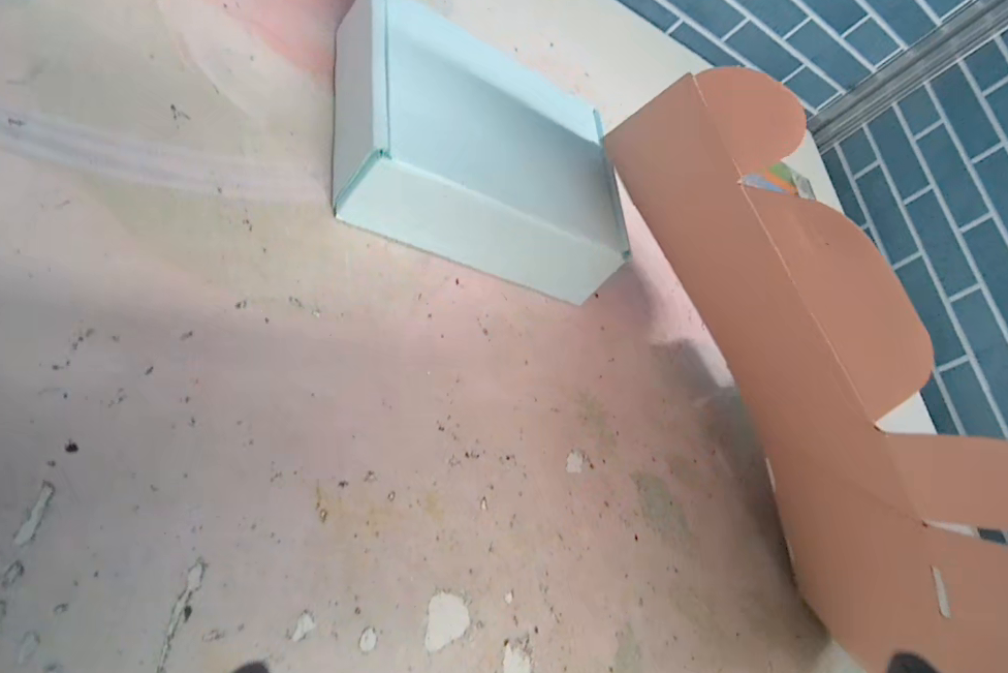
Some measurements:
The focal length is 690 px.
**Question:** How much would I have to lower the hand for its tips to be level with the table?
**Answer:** 16.4 cm.

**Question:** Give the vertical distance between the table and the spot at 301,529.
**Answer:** 0.0 cm.

